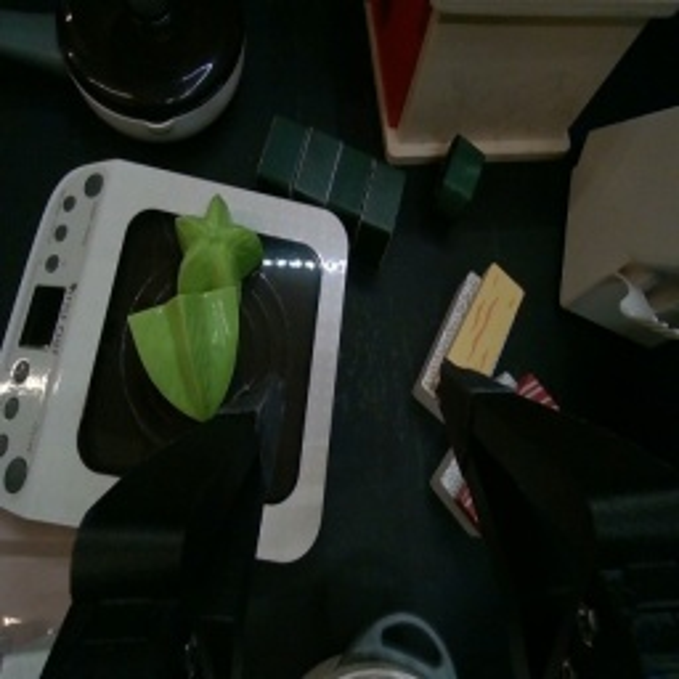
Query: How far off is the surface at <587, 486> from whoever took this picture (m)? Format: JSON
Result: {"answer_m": 0.074}
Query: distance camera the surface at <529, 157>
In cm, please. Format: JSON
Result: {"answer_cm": 31.5}
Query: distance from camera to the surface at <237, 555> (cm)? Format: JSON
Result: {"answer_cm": 10.8}
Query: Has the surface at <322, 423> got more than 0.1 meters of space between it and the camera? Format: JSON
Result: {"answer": true}
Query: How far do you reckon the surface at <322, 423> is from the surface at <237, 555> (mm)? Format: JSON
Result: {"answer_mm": 116}
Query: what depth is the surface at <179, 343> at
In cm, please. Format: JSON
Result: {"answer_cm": 18.9}
